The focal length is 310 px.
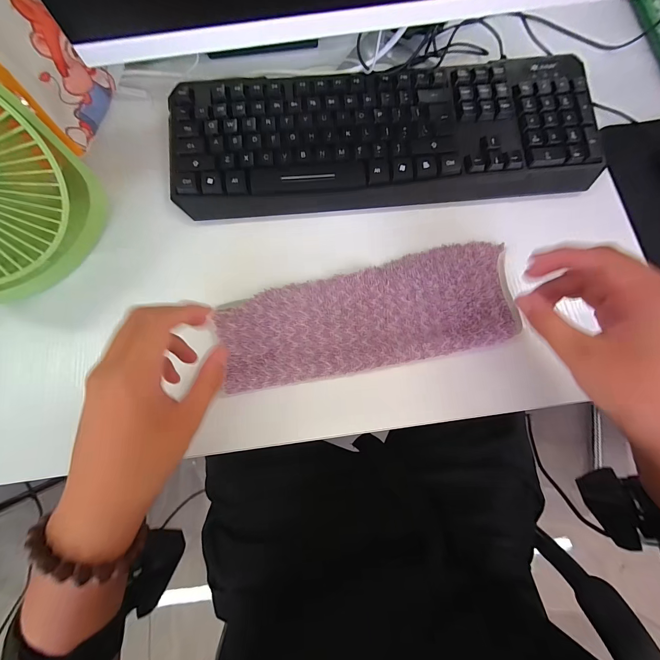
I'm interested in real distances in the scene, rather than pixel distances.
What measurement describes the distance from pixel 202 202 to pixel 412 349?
0.25 meters

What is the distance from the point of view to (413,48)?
0.36 meters

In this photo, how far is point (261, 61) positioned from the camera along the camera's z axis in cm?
36.1

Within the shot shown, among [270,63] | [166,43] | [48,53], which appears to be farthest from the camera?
[270,63]

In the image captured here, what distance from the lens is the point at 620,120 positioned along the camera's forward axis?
340 millimetres

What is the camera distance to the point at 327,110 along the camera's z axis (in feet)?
1.02

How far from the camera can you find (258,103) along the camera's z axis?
31.4cm

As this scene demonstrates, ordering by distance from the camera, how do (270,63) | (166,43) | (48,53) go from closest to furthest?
(48,53)
(166,43)
(270,63)

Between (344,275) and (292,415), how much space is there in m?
0.15

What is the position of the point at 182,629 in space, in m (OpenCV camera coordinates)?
(-0.437, 0.887, 0.911)

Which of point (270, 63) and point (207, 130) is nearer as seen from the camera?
point (207, 130)

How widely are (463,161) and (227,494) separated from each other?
0.48m

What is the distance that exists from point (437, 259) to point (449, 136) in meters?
0.13

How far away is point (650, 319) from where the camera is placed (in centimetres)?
18.2

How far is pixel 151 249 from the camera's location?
0.31 m

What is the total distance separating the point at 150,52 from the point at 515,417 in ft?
1.92

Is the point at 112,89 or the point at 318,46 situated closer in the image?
the point at 112,89

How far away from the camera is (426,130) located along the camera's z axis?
31.0cm

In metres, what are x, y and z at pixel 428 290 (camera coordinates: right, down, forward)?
(0.093, -0.037, 0.290)

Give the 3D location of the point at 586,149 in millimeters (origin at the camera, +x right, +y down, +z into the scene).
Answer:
(256, -180, 306)

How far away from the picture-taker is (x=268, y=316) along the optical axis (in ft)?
0.94

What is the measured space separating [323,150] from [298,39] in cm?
18.5
